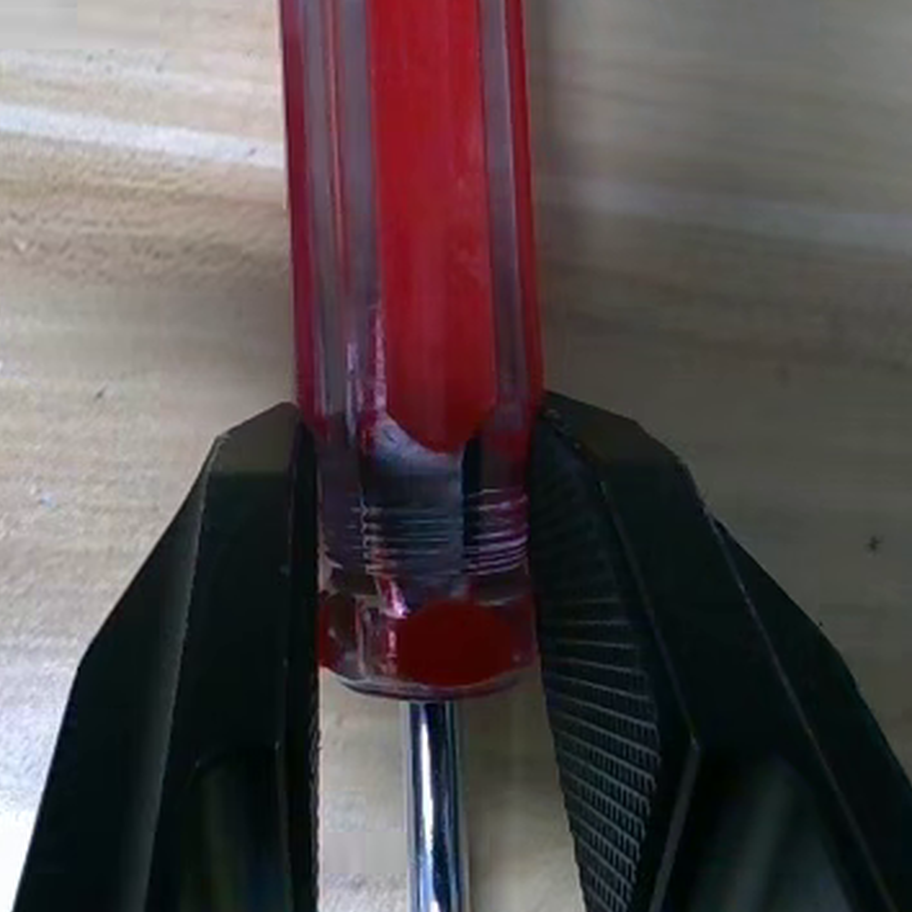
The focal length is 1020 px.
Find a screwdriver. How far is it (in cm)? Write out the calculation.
Pixel: (413, 246)
Endpoints: (297, 347), (539, 336)
Apparent span = √((539 − 297)² + (347 − 336)²) = 242 px
True span ≈ 2.3 cm
Distance = focal length × true span / apparent span = 1020 × 2.3 / 242 = 9.7 cm
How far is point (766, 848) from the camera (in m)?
0.059
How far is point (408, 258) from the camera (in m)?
0.090
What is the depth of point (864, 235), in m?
0.113
